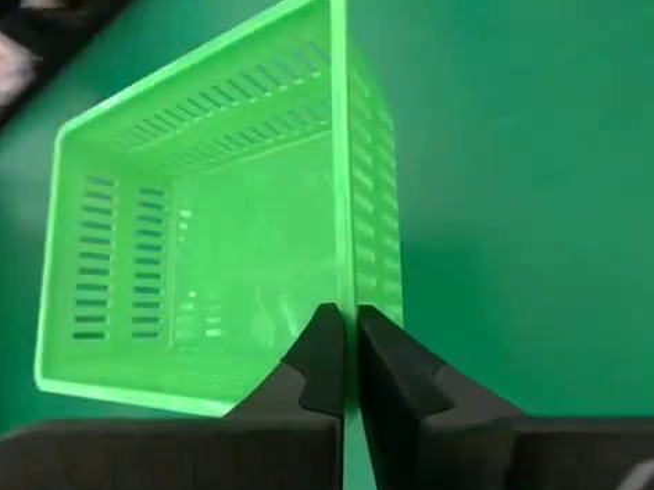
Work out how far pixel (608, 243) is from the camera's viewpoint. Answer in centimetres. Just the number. 19.2
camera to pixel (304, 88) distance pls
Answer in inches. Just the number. 6.5
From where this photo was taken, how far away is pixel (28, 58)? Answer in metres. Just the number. 0.409
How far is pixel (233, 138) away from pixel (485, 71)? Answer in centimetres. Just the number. 13.6
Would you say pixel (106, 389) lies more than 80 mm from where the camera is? Yep.
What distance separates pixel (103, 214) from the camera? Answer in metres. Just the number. 0.200
